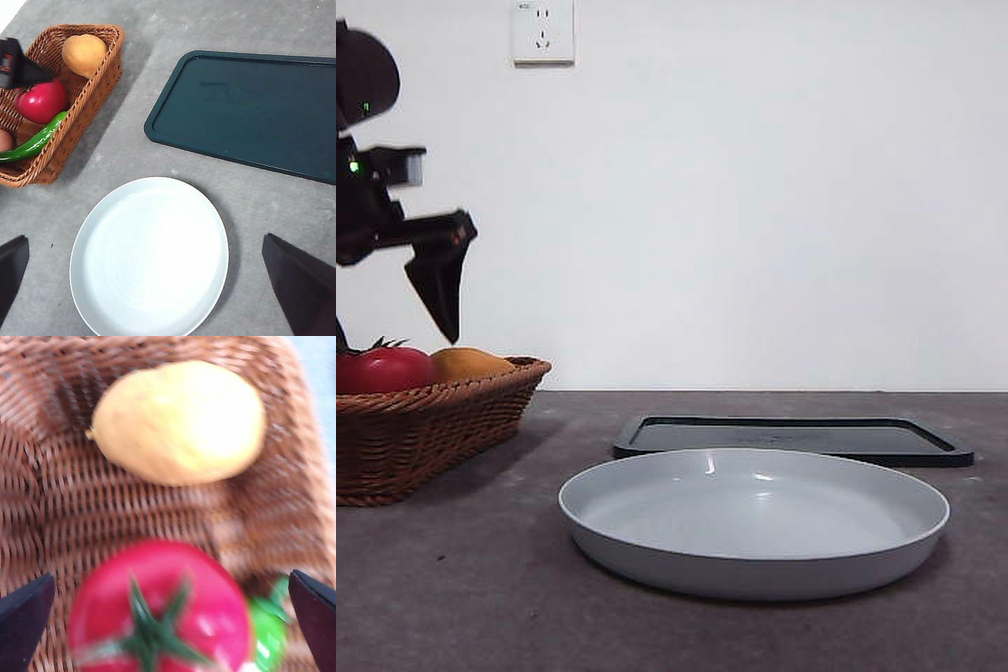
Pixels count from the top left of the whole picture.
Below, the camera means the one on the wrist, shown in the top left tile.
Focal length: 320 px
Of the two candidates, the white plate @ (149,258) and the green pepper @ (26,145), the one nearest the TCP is the white plate.
